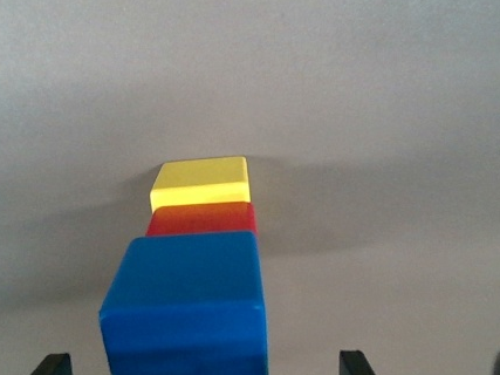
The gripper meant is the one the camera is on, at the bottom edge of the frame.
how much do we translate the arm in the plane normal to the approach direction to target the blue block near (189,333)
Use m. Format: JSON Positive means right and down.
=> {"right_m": -0.004, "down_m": -0.021}
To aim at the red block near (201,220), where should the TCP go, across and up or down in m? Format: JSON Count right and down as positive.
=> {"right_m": -0.004, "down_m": -0.042}
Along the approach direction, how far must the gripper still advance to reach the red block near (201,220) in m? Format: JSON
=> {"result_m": 0.051}
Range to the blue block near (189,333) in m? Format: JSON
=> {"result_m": 0.137}
